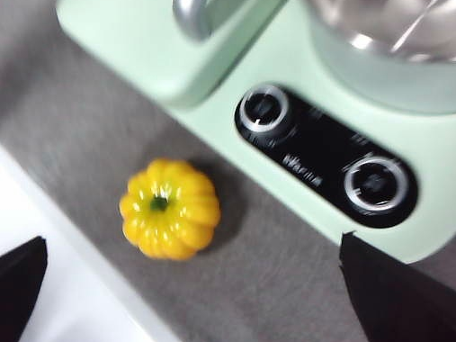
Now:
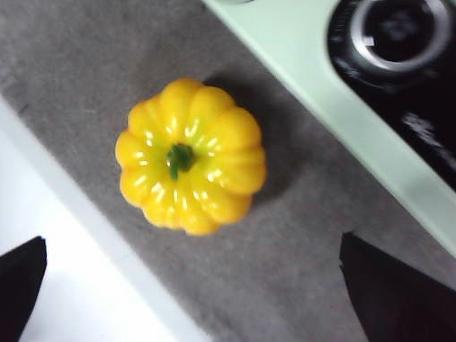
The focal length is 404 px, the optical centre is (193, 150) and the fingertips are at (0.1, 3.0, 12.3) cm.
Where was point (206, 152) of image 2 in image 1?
[175, 197]
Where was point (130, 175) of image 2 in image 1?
[129, 220]
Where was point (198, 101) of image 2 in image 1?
[168, 168]
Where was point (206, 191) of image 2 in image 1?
[178, 223]
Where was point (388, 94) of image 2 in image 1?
[274, 148]
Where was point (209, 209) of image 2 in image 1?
[181, 236]
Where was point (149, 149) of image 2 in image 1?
[140, 202]
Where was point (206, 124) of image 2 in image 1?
[174, 181]
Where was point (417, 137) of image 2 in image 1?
[293, 169]
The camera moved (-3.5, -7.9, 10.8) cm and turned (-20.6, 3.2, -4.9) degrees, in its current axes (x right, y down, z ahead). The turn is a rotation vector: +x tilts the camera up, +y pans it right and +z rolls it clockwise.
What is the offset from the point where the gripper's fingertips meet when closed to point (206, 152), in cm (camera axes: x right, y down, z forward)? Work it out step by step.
In image 1: (175, 197)
Lens distortion: small
Corrected for the turn = (175, 197) rotated by (20.6, -3.2, 4.9) degrees = (154, 47)
Shift in y = 47 - 152 = -105 px
Pixels from centre = 47 - 150 = -103 px
Depth = (focal length * move down - pixels from centre * move ahead) / shift = (404 * (-7.9) - (-103) * 10.8) / (-105) = (-3191.6 - (-1112.4)) / (-105) = -2079.2 / (-105) = 19.8 cm
Right of the camera = (x - centre x) * depth / focal length = (206 - 193) * 19.8 / 404 = 0.6 cm
Down from the camera = (y - centre y) * depth / focal length = (152 - 150) * 19.8 / 404 = 0.1 cm
Offset = (right, down, depth) - fingertips = (0.6, 0.1, 19.8) - (0.1, 3.0, 12.3) = (0.5, -2.9, 7.5) cm
Between the fingers? no
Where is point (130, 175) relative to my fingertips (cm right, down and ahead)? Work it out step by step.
In image 1: (129, 220)
Lens distortion: small
Corrected for the turn = (129, 220) rotated by (20.6, -3.2, 4.9) degrees = (105, 66)
Shift in y = 66 - 175 = -109 px
Pixels from centre = 66 - 150 = -84 px
Depth = (focal length * move down - pixels from centre * move ahead) / shift = (404 * (-7.9) - (-84) * 10.8) / (-109) = (-3191.6 - (-907.2)) / (-109) = -2284.4 / (-109) = 21.0 cm
Right of the camera = (x - centre x) * depth / focal length = (130 - 193) * 21.0 / 404 = -3.3 cm
Down from the camera = (y - centre y) * depth / focal length = (175 - 150) * 21.0 / 404 = 1.3 cm
Offset = (right, down, depth) - fingertips = (-3.3, 1.3, 21.0) - (0.1, 3.0, 12.3) = (-3.4, -1.7, 8.7) cm
Between the fingers? no
